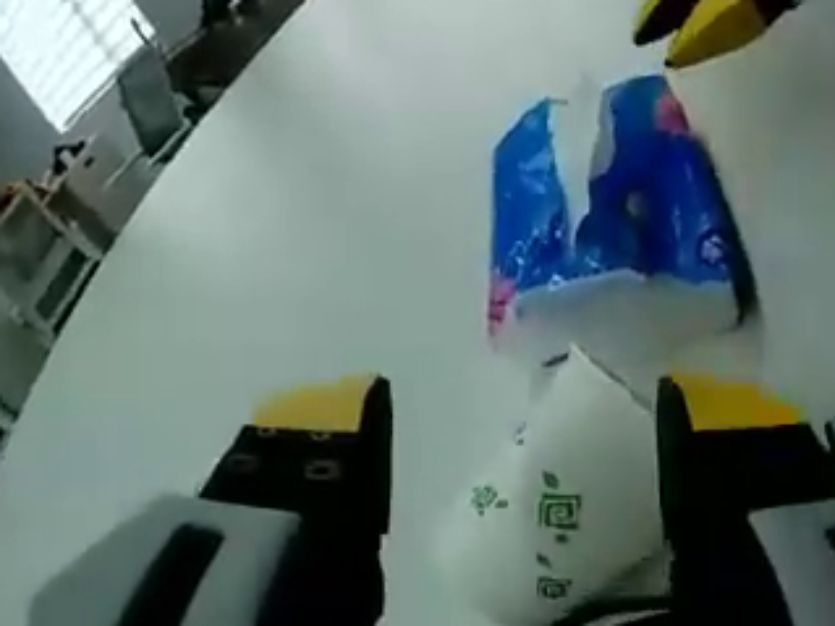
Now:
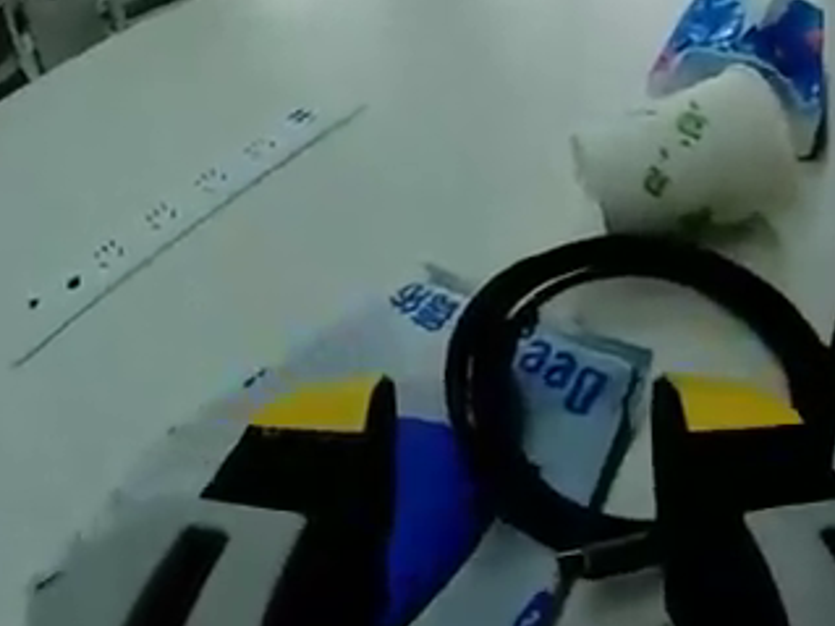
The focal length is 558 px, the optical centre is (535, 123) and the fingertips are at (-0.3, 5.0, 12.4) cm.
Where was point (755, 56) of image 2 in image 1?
[601, 269]
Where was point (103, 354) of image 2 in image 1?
out of view
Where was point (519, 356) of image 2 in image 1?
out of view
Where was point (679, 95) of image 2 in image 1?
[531, 447]
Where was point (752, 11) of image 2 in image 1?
[571, 179]
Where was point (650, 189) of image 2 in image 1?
[551, 595]
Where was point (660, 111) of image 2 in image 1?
[520, 497]
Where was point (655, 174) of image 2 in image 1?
[548, 582]
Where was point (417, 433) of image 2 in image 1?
out of view
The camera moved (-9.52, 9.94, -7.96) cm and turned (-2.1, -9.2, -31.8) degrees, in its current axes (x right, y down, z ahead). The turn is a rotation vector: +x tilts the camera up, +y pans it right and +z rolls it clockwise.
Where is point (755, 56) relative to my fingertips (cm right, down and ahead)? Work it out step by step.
Same point in image 1: (601, 269)
Lens distortion: small
Without the rotation = (601, 269) rotated by (2.1, 9.2, 31.8) degrees = (605, 288)
Shift in y = 288 - 56 = 232 px
Pixels from centre = 288 - 123 = 165 px
Depth = (focal length * move down - pixels from centre * move ahead) / shift = (558 * 9.94 - 165 * (-7.96)) / 232 = (5546.52 - (-1313.4)) / 232 = 6859.92 / 232 = 29.6 cm
Right of the camera ≈ 12.4 cm
Down from the camera ≈ -3.8 cm
Offset = (right, down, depth) - fingertips = (12.4, -3.8, 29.6) - (-0.3, 5.0, 12.4) = (12.7, -8.8, 17.2) cm
Is that point where the fingertips would close? no
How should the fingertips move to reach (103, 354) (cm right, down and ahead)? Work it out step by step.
Same point in image 1: out of view, so can't triangulate
Depth by eye ≈ 19.0 cm
Right of the camera ≈ -20.8 cm
Down from the camera ≈ 11.1 cm
Offset = (right, down, depth) - fingertips = (-20.8, 11.1, 19.0) - (-0.3, 5.0, 12.4) = (-20.5, 6.1, 6.6) cm
Is that point where the fingertips would close? no
